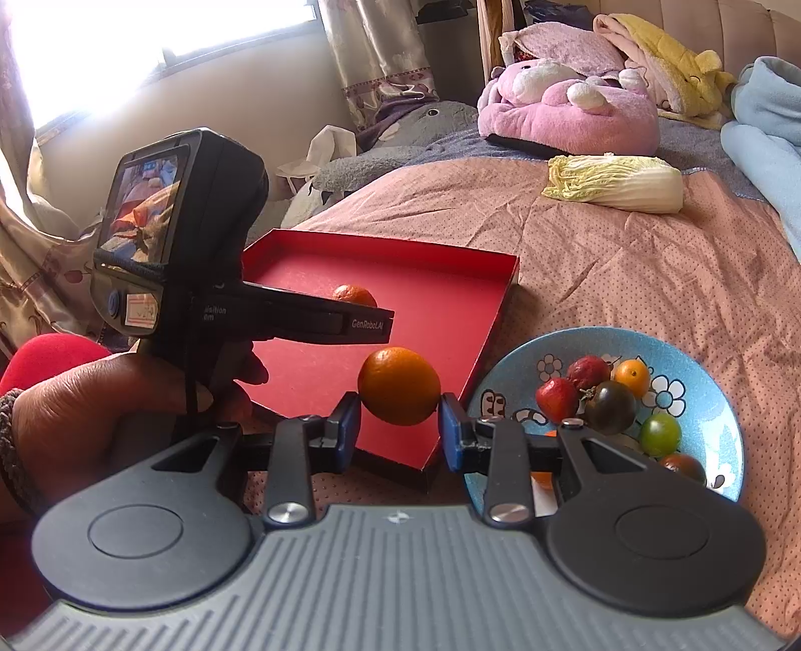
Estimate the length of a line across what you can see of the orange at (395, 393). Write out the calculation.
True span ≈ 2.7 cm
Edge pixels: (382, 420), (416, 353)
Span in the image = √((416 − 382)² + (420 − 353)²) = 75 px
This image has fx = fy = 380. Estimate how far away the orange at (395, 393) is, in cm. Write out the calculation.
Depth = focal length × true span ÷ span in the image = 380 × 2.7 ÷ 75 = 13.7 cm
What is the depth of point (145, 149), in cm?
12.2
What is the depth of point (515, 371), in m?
0.268
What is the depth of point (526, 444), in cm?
8.4
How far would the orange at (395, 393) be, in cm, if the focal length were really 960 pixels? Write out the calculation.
Depth = focal length × true span ÷ span in the image = 960 × 2.7 ÷ 75 = 34.6 cm
